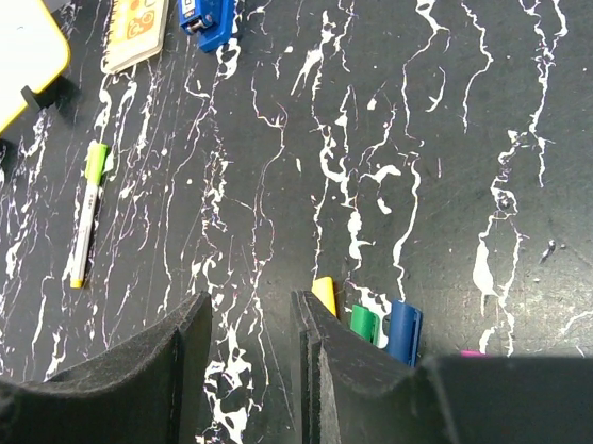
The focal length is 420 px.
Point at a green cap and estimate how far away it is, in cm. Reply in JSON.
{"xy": [97, 150], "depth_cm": 41.0}
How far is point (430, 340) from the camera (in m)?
0.212
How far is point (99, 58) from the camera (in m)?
0.467
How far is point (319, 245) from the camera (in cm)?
25.9
